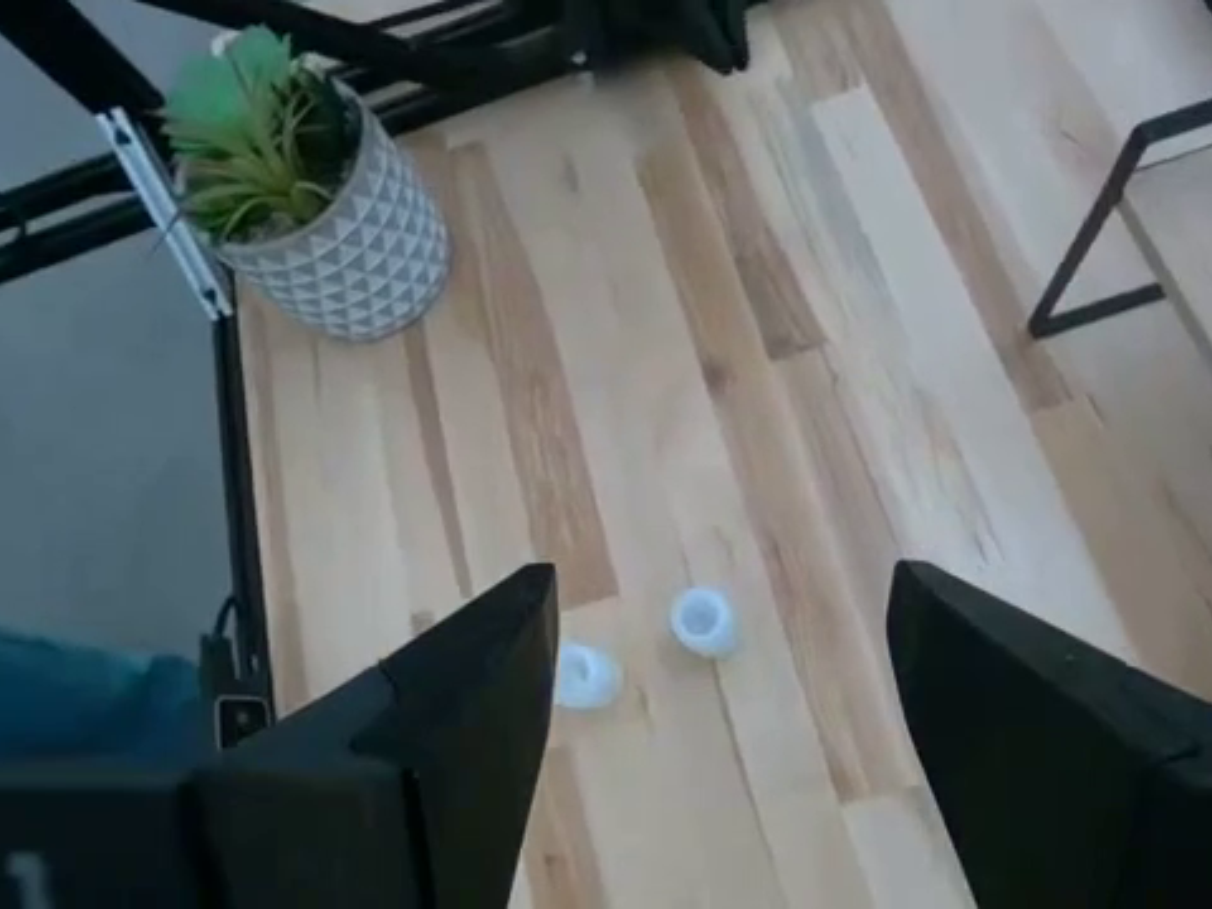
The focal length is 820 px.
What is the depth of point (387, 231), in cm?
52.1
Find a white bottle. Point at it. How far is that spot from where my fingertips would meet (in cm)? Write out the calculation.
Where the fingertips would meet: pixel (733, 600), depth ≈ 10.9 cm
White bottle: pixel (700, 614), depth ≈ 44.5 cm
Forward = object depth - fingertip depth = 44.5 - 10.9 = 33.6 cm
Right of the fingertips ≈ 1.4 cm
Down from the fingertips ≈ 6.5 cm
Total distance = √(forward² + right² + down²) = √(33.6² + 1.4² + 6.5²) = 34.3 cm
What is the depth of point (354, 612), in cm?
52.6
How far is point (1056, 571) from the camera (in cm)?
45.7
